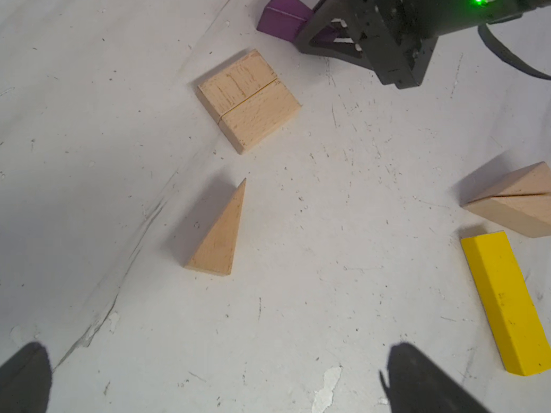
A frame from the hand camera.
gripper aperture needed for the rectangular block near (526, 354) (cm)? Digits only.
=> 3.4
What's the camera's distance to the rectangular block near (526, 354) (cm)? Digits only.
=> 24.4
